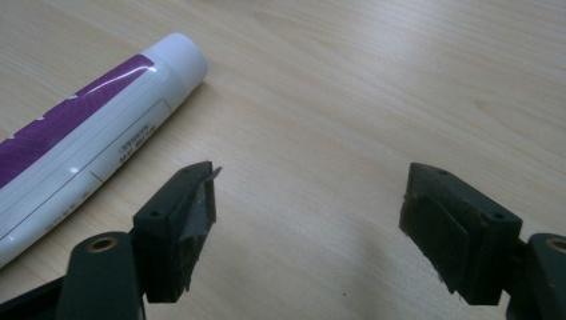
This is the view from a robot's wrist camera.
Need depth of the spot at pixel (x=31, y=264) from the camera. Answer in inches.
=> ~4.7 inches
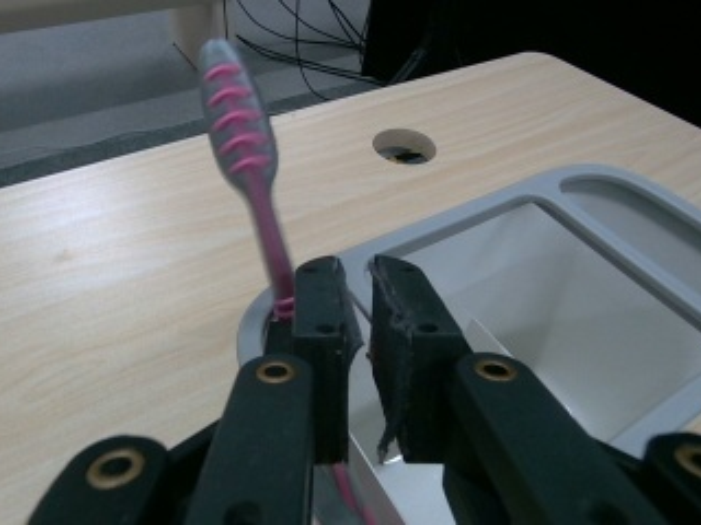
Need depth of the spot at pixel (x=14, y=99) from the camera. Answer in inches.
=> ~57.5 inches
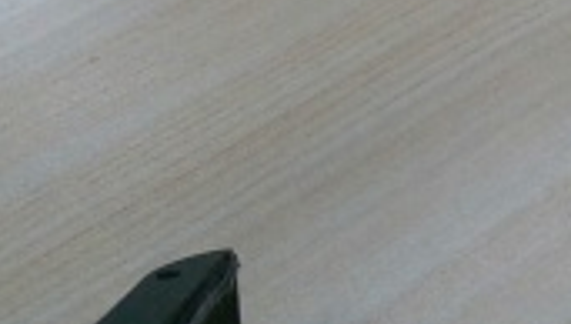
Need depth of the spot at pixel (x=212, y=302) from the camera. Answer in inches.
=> ~3.4 inches
